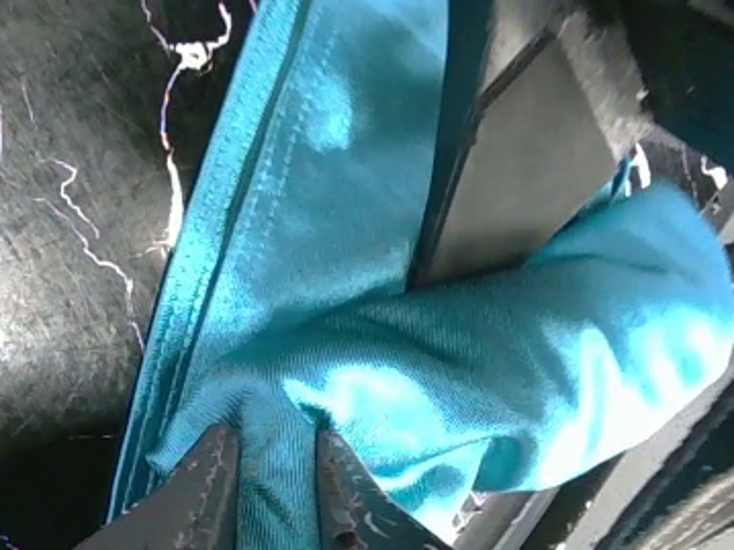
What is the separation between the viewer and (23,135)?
13.2cm

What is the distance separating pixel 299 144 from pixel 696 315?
11.3cm

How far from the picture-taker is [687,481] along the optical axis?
13.3 centimetres

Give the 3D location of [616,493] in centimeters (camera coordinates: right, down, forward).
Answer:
(9.0, 8.0, 29.2)

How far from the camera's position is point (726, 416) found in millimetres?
128

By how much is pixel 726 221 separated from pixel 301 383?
0.267 metres

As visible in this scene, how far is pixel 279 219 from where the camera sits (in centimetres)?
16.7

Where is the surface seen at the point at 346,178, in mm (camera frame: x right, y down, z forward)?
(-5, -21, 178)

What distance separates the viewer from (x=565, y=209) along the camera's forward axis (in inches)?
7.58

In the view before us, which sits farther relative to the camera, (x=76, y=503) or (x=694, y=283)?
(x=694, y=283)

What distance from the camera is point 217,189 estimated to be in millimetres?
159

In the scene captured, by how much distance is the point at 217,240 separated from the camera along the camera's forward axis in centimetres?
15.9

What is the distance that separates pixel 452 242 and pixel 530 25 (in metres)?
0.045

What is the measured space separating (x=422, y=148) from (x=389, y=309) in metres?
0.044

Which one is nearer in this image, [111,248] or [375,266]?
[111,248]

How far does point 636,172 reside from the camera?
0.292m

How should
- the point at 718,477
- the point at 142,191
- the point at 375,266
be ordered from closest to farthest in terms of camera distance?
1. the point at 718,477
2. the point at 142,191
3. the point at 375,266

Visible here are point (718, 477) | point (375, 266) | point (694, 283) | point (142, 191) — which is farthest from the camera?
point (694, 283)

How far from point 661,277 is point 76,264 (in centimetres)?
14.3

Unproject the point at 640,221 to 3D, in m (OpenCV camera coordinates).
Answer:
(0.071, -0.013, 0.216)

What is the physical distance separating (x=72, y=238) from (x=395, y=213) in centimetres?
7.2

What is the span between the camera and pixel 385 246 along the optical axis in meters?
0.175

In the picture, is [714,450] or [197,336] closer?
[714,450]
